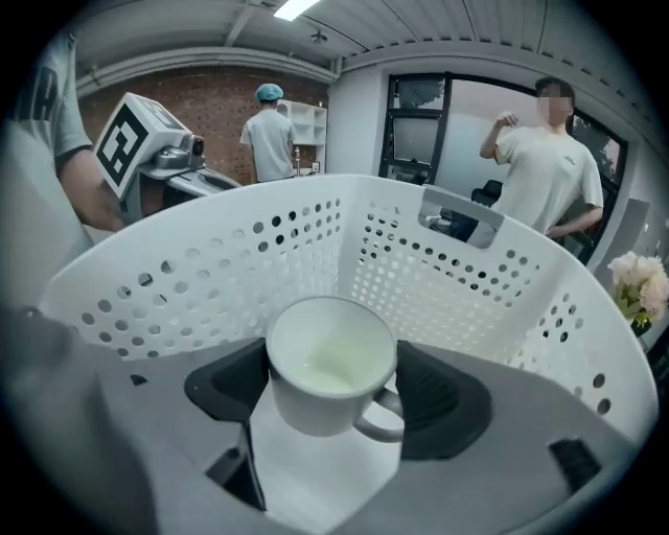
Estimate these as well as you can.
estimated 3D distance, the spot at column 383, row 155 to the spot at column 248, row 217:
3110 millimeters
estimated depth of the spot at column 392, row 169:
2484 millimeters
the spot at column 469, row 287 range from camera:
137 millimeters
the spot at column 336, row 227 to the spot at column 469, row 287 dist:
163 millimeters
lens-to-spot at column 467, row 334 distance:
150 millimeters
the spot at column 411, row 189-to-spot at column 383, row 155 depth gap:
2236 millimeters
